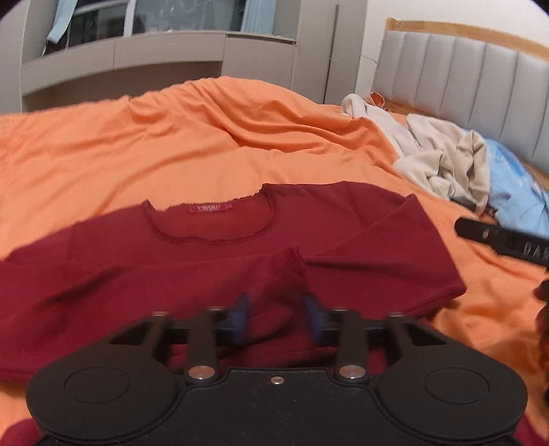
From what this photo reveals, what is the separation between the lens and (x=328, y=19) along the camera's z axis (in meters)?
1.286

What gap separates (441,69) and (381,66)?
398mm

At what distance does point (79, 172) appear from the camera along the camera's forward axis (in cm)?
38.3

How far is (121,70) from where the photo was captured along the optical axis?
1.111 meters

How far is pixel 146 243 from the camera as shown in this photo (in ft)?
0.823

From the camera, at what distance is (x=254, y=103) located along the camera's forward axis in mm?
613

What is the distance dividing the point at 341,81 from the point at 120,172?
1.767 m

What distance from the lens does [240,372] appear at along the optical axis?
6.1cm

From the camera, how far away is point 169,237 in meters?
0.267

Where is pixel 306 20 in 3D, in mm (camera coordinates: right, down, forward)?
(178, -1451, 1258)

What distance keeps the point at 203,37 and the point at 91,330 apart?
5.318 feet

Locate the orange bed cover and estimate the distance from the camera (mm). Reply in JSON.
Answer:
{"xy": [137, 144], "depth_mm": 515}

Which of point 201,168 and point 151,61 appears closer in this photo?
point 201,168

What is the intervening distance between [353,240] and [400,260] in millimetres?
57

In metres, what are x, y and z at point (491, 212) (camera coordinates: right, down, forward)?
(0.484, -0.058, 0.438)

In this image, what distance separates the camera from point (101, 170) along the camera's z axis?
395 mm

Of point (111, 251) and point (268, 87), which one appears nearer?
point (111, 251)

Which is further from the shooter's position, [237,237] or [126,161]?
[126,161]
